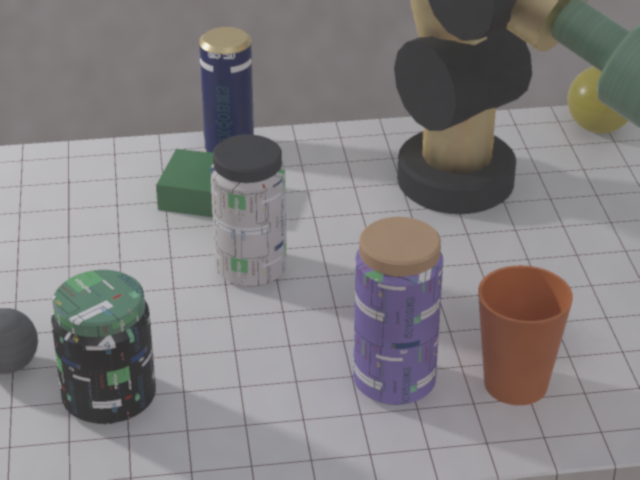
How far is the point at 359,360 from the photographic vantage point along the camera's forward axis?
1239 mm

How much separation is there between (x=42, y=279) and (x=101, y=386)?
0.741ft

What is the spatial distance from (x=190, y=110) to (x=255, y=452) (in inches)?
33.19

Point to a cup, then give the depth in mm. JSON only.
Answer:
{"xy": [519, 343], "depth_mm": 1201}

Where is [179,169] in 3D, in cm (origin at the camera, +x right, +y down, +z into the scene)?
(-14.1, -7.1, 148.8)

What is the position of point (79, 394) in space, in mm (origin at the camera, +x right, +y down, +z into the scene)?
(-197, 126, 1210)

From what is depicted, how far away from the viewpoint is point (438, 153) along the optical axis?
1472 mm

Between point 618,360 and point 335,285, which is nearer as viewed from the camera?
point 618,360

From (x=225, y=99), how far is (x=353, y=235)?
0.655 feet

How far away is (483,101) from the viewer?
1.42 metres

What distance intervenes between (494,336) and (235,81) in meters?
0.44

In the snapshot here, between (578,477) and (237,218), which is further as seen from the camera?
(237,218)

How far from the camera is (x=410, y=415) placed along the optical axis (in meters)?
1.24

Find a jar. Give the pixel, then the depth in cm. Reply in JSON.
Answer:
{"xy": [103, 346], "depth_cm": 117.6}

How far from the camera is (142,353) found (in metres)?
1.21

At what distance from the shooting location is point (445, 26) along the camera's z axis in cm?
129.0

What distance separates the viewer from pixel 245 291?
4.522ft

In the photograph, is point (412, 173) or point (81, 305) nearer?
point (81, 305)

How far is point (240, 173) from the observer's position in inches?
51.44
